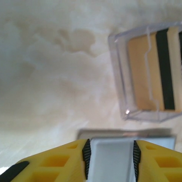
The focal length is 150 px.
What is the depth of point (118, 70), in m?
0.185
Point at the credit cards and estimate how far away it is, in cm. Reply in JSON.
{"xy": [170, 68], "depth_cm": 15.8}
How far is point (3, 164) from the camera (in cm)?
13.1
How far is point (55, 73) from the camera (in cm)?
14.8
